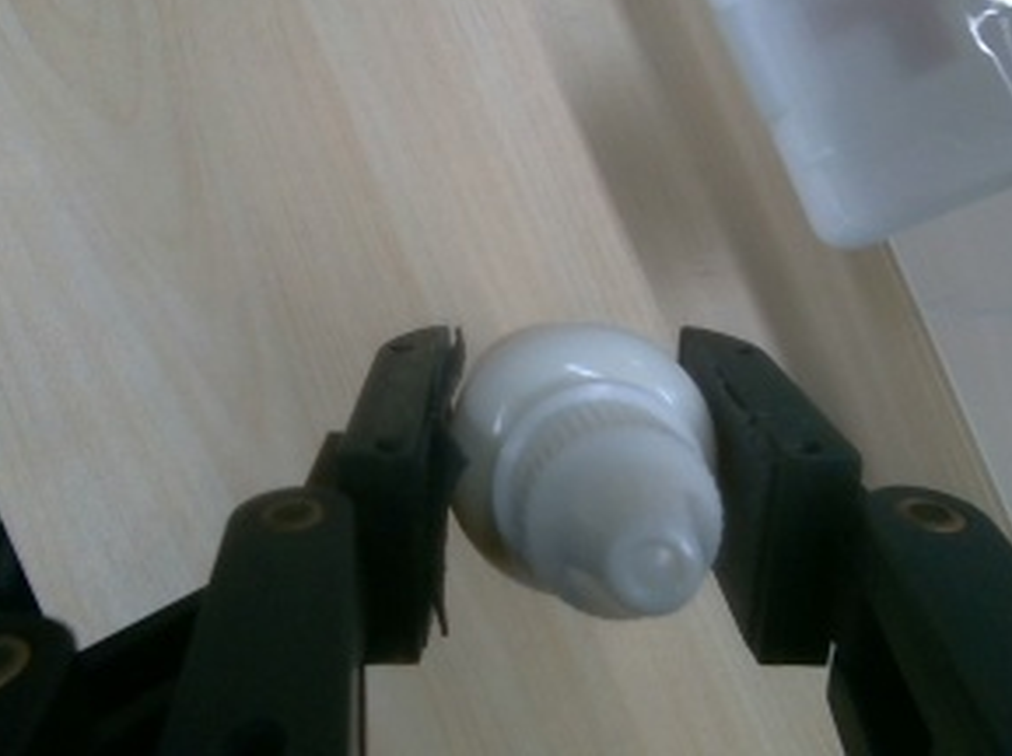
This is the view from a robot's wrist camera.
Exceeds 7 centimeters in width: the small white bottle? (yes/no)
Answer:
No.
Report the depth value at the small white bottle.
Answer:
7.1 centimeters.
